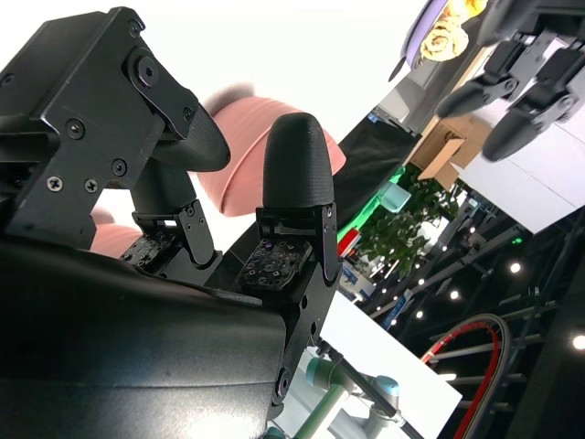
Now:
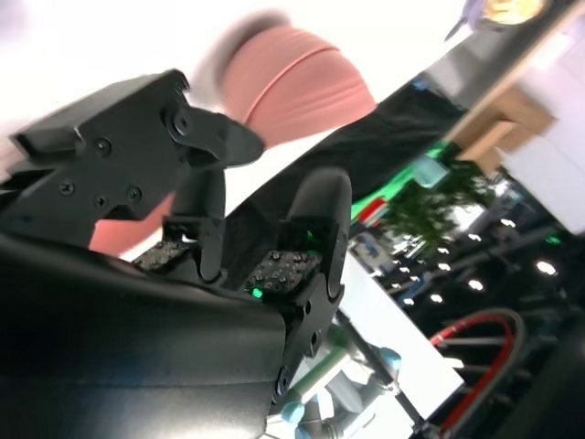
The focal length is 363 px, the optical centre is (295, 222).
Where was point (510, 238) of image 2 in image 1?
[478, 244]
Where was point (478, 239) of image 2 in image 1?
[448, 249]
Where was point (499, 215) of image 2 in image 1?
[464, 224]
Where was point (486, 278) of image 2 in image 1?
[464, 287]
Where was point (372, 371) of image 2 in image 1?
[372, 403]
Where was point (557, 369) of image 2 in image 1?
[546, 365]
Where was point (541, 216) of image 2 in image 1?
[501, 219]
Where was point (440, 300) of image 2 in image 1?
[423, 316]
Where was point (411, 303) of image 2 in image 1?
[396, 323]
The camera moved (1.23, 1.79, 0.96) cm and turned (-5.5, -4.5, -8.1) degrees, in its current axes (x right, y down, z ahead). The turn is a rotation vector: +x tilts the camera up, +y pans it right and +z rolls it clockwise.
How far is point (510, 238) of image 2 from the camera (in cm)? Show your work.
Same point in image 1: (478, 244)
Lens distortion: small
Without the rotation = (478, 244) rotated by (5.5, 4.5, 8.1) degrees = (512, 238)
Disparity in x = 512 − 510 = 2 px, too small to triangulate
Estimated depth ≈ 472.2 cm
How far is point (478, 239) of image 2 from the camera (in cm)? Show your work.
Same point in image 1: (448, 249)
Lens distortion: small
Without the rotation = (448, 249) rotated by (5.5, 4.5, 8.1) degrees = (479, 239)
Disparity in x = 479 − 478 = 1 px, too small to triangulate
Estimated depth ≈ 490.7 cm
